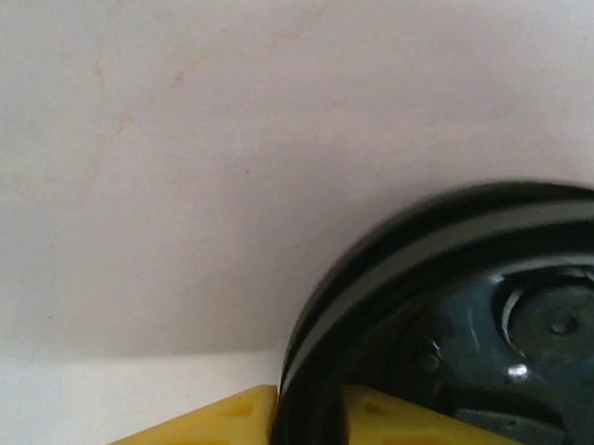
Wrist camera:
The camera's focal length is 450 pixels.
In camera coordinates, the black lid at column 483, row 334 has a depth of 9.2 cm.
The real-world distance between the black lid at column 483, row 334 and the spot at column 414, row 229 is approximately 2.6 cm.
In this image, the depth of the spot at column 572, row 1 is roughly 10.3 cm.
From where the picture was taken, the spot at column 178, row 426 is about 7.2 cm away.
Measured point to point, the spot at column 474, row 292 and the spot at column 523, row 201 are 2.8 cm apart.
